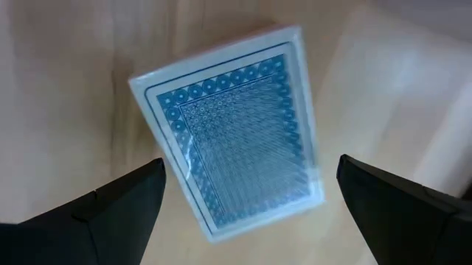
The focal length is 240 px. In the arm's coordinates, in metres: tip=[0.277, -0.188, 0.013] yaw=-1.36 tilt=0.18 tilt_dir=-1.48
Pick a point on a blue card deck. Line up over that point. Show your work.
Blue card deck: at (236, 132)
Going straight down, the gripper lands at: (256, 168)
Gap right in the image ~ -0.009 m
Gap up in the image ~ 0.019 m
Image right, in the arm's axes = (cos(yaw), sin(yaw)) = (cos(-1.36), sin(-1.36)) = (0.209, -0.978)
Image up, in the arm's axes = (-sin(yaw), cos(yaw)) = (0.978, 0.209)
Move = gap right * image right + gap up * image up = -0.009 * (0.209, -0.978) + 0.019 * (0.978, 0.209) = (0.017, 0.013) m
Target = tip + move = (0.277, -0.188) + (0.017, 0.013) = (0.294, -0.175) m
Distance to move = sqrt(0.017**2 + 0.013**2) = 0.021 m
Already lined up (within 0.02 m)? 0.021 >= 0.02, so no
